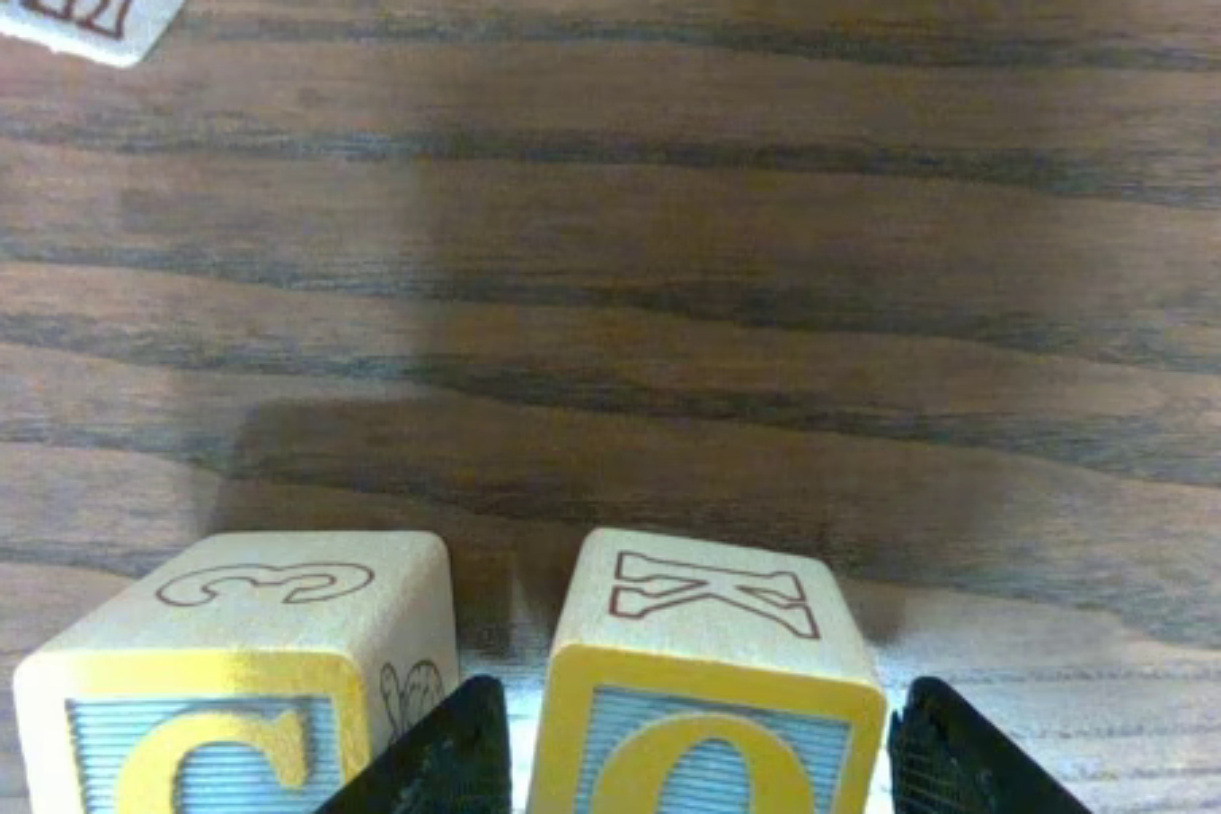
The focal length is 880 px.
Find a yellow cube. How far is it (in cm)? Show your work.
Location: (718, 702)
Opposite edges: (541, 711), (875, 759)
Span in pixels = sqrt((875 - 541)**2 + (759 - 711)**2) = 337 px
True span ~ 2.9 cm
Depth = focal length * true span / span in pixels = 880 * 2.9 / 337 = 7.6 cm
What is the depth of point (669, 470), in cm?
10.1
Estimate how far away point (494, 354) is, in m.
0.098
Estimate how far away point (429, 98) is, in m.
0.092
